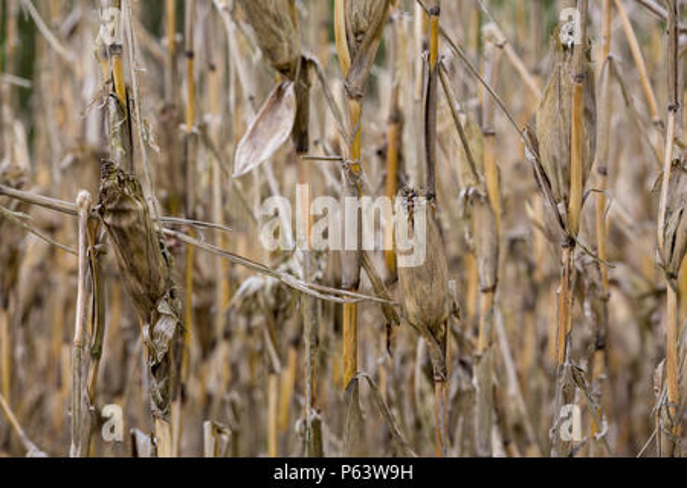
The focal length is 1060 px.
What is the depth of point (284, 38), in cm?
107.1
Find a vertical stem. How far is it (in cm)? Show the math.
Pixel: (353, 307)
Edges: (344, 389), (356, 99)
Span in the image = sqrt((356 - 344)**2 + (389 - 99)**2) = 290 px
Physical span ~ 30.9 cm
Distance = focal length * physical span / span in the image = 1060 * 30.9 / 290 = 112.9 cm
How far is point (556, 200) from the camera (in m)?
1.092
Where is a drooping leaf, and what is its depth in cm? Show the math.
Pixel: (267, 130)
Edges: (237, 177), (292, 83)
Span in the image = sqrt((292 - 237)**2 + (177 - 83)**2) = 109 px
Physical span ~ 11.4 cm
Distance = focal length * physical span / span in the image = 1060 * 11.4 / 109 = 110.9 cm
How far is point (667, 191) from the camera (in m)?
1.126
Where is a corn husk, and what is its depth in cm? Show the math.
Pixel: (144, 275)
Edges: (110, 162), (168, 415)
Span in the image = sqrt((168 - 110)**2 + (415 - 162)**2) = 260 px
Physical span ~ 25.0 cm
Distance = focal length * physical span / span in the image = 1060 * 25.0 / 260 = 101.9 cm
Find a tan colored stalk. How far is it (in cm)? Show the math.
Pixel: (81, 334)
Edges: (78, 456), (84, 191)
Span in the image = sqrt((84 - 78)**2 + (456 - 191)**2) = 265 px
Physical span ~ 26.4 cm
Distance = focal length * physical span / span in the image = 1060 * 26.4 / 265 = 105.6 cm
